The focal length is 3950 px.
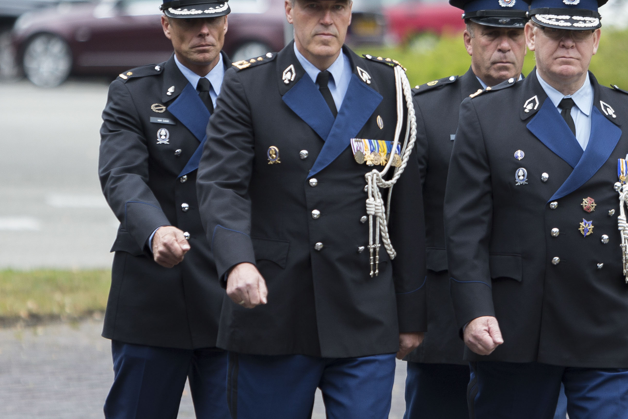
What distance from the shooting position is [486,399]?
39.2 feet

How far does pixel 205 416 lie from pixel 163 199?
28.4 inches

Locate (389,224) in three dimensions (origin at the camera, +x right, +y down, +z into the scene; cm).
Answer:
(22, 5, 1160)

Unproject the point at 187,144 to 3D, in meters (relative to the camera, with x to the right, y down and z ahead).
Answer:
(-0.40, -0.21, 12.57)

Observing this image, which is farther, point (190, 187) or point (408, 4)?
point (408, 4)

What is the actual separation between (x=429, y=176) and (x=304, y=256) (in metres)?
1.21

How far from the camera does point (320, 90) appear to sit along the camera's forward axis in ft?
37.9

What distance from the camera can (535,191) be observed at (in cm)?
1174

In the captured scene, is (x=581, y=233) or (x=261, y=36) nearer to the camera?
(x=581, y=233)

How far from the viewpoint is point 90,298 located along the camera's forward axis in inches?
995

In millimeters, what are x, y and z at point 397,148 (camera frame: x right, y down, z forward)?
(244, -177, 11556)

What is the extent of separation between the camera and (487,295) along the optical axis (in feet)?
37.6

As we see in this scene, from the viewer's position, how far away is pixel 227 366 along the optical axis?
1220 centimetres

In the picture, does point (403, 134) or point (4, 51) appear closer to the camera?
point (403, 134)

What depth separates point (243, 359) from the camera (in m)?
11.4

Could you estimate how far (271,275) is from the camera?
11.3 metres

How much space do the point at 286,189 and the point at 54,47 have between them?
156 ft

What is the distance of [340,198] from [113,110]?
4.95 feet

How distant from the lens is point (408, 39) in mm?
58869

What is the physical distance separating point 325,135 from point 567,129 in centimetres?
84

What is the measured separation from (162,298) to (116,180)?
0.42m
